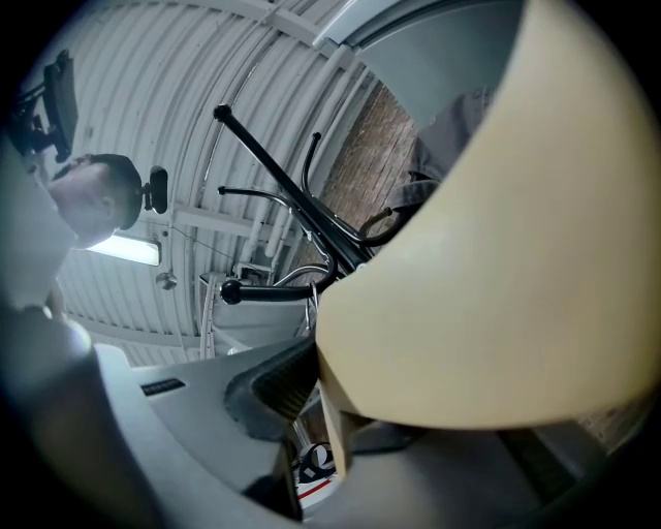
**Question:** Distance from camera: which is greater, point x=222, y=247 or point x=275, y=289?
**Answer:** I'd go with point x=222, y=247.

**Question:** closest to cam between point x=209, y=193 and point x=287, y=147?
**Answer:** Point x=287, y=147, it seems.

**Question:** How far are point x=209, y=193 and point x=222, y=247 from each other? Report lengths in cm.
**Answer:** Looks like 56.3 centimeters.

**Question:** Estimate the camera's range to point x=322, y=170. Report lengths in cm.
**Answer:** I'd say 120.2 centimeters.

